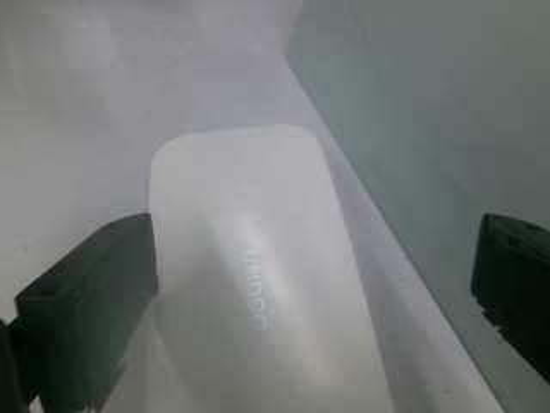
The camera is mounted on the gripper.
Operator: Estimate the distance between the camera and the spot at pixel x=28, y=117.
a: 0.10m
b: 0.05m
c: 0.03m
d: 0.17m
Robot: d
Operator: Estimate the distance between the camera and the spot at pixel x=339, y=90.
a: 0.16m
b: 0.29m
c: 0.09m
Robot: a
Operator: Estimate the distance between the camera and the spot at pixel x=114, y=253.
a: 0.02m
b: 0.07m
c: 0.01m
d: 0.03m
Robot: b
Operator: Estimate the distance between the camera and the panel seen at x=501, y=110.
a: 0.05m
b: 0.10m
Robot: b
Operator: Estimate the distance between the camera and the spot at pixel x=442, y=31.
a: 0.11m
b: 0.03m
c: 0.05m
d: 0.08m
Robot: a
